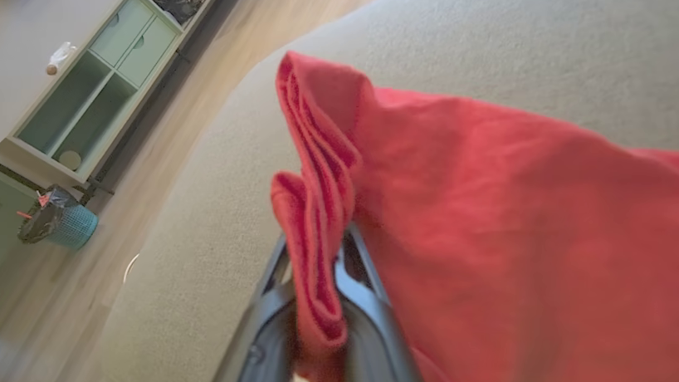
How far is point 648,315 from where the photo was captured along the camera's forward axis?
139 mm

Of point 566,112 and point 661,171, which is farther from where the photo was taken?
point 566,112

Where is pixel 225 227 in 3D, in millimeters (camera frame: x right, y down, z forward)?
(-107, 34, 379)

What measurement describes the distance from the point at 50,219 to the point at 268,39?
119.0 centimetres

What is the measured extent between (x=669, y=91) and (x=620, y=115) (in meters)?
0.020

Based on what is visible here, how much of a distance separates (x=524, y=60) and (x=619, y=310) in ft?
0.534

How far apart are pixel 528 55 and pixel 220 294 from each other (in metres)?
0.282

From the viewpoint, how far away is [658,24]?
0.209 m

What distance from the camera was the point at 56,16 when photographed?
2.143 m

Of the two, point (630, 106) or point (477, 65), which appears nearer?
point (630, 106)

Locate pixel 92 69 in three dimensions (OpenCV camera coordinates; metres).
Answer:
(-1.336, -0.660, 2.138)

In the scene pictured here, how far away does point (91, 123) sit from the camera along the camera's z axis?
2.168 metres

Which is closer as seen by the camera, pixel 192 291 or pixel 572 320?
pixel 572 320

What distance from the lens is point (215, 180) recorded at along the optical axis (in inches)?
17.59

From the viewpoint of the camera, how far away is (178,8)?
96.22 inches

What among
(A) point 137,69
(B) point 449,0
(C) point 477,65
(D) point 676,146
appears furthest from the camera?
(A) point 137,69

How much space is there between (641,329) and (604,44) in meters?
0.153

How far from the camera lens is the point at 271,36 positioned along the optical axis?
1826mm

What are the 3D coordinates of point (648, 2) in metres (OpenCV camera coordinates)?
(0.161, -0.098, 0.219)

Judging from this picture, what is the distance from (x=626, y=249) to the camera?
0.146 meters

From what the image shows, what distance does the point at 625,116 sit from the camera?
7.66 inches

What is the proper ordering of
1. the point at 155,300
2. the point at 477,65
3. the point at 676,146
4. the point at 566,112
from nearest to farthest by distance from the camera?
the point at 676,146 → the point at 566,112 → the point at 477,65 → the point at 155,300
